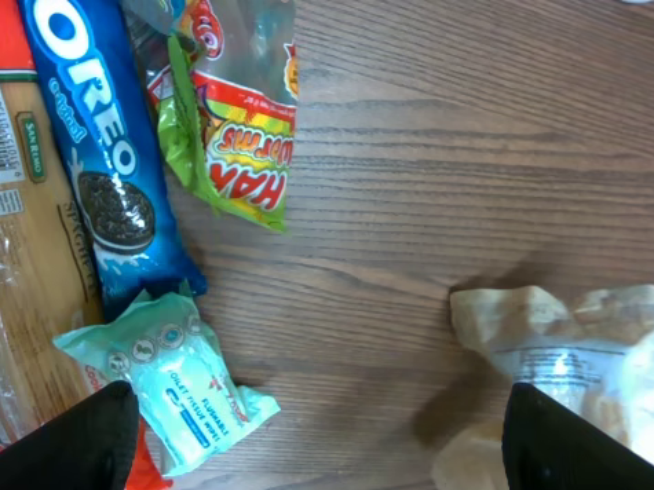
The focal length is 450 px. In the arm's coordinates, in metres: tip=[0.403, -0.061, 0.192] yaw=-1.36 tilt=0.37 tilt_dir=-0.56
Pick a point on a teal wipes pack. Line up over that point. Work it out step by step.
Teal wipes pack: pixel (153, 350)
Spot straight below the gripper: (232, 243)
Gap right in the image: about -0.047 m
Gap up in the image: about -0.047 m
Image right, in the arm's axes = (cos(yaw), sin(yaw)) = (cos(-1.36), sin(-1.36)) = (0.209, -0.978)
Image up, in the arm's axes = (-sin(yaw), cos(yaw)) = (0.978, 0.209)
Move = gap right * image right + gap up * image up = -0.047 * (0.209, -0.978) + (-0.047) * (0.978, 0.209) = (-0.056, 0.036) m
Target = tip + move = (0.403, -0.061) + (-0.056, 0.036) = (0.347, -0.025) m
Length of the move = sqrt((-0.056)^2 + 0.036^2) = 0.067 m
Lined up already (within 0.02 m)? 0.067 >= 0.02, so no
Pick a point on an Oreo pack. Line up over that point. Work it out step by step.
Oreo pack: pixel (91, 88)
Spot straight below the gripper: (232, 243)
Gap right in the image: about -0.069 m
Gap up in the image: about 0.086 m
Image right, in the arm's axes = (cos(yaw), sin(yaw)) = (cos(-1.36), sin(-1.36)) = (0.209, -0.978)
Image up, in the arm's axes = (-sin(yaw), cos(yaw)) = (0.978, 0.209)
Move = gap right * image right + gap up * image up = -0.069 * (0.209, -0.978) + 0.086 * (0.978, 0.209) = (0.070, 0.085) m
Target = tip + move = (0.403, -0.061) + (0.070, 0.085) = (0.473, 0.024) m
Length of the move = sqrt(0.070^2 + 0.085^2) = 0.110 m
Lined up already (within 0.02 m)? 0.110 >= 0.02, so no
